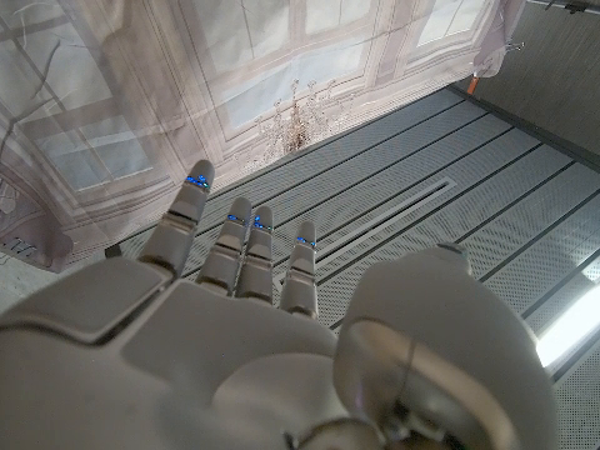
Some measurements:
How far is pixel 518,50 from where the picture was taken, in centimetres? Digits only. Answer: 177.9
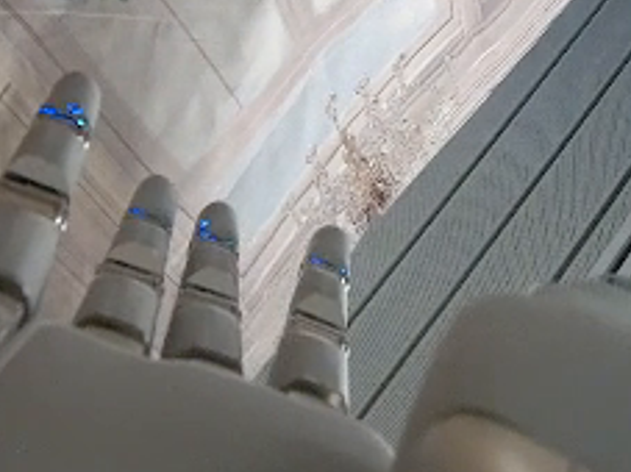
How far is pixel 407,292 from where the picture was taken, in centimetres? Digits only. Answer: 164.6
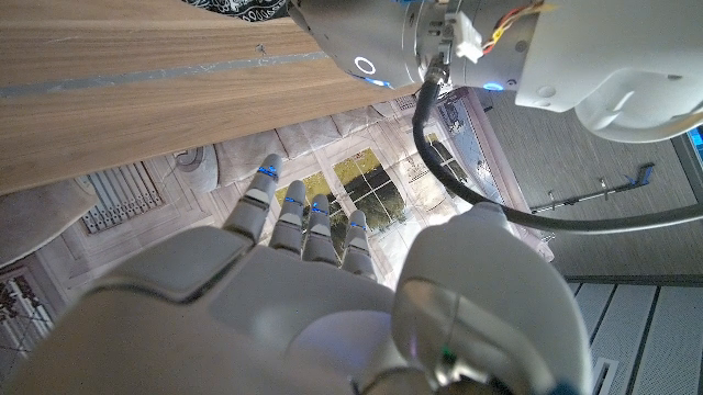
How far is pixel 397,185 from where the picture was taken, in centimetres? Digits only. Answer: 78.6
